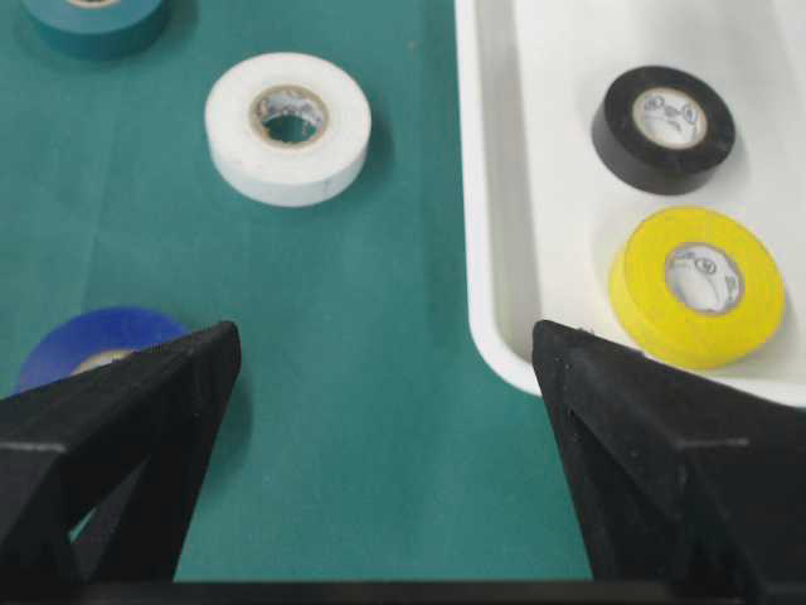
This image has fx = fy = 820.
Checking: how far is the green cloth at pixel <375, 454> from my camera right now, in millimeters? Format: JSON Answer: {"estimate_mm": 328}
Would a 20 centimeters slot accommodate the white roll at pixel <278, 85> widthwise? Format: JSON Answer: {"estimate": true}
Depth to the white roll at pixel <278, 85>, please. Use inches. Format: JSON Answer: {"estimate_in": 15.1}
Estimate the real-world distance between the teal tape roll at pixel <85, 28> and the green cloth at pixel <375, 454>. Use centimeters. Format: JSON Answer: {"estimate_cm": 24.2}
